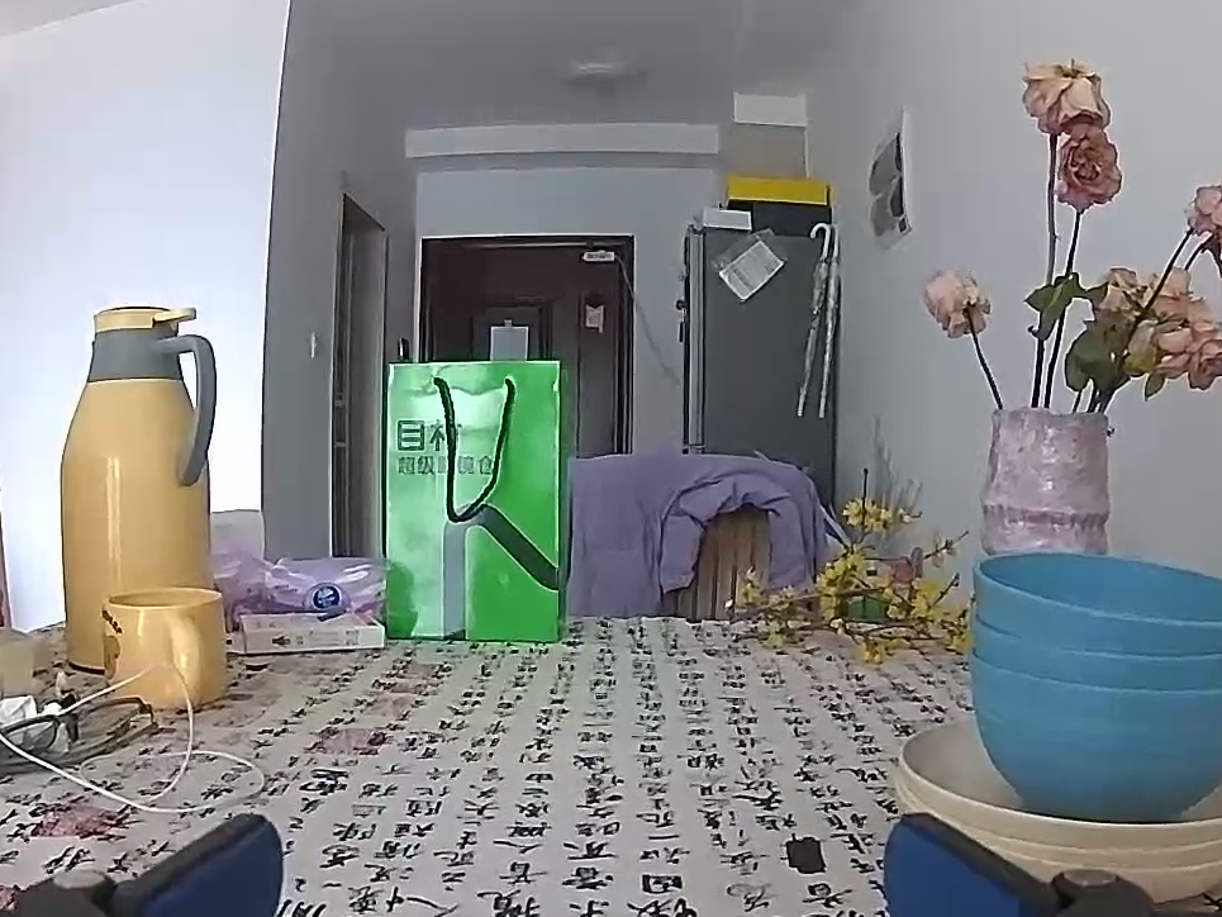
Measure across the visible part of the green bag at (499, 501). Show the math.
Actual size ≈ 17.2 cm
Edge pixels: (385, 501), (565, 501)
Size in the image = 565 - 385 = 180 px
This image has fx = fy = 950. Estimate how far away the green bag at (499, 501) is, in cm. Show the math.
Distance from the camera = focal length · actual size / size in the image = 950 · 17.2 / 180 = 90.8 cm
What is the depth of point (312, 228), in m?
3.331
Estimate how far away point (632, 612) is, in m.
1.511
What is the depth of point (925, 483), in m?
2.327
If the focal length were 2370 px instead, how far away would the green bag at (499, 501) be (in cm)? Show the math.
Distance from the camera = focal length · actual size / size in the image = 2370 · 17.2 / 180 = 226.5 cm
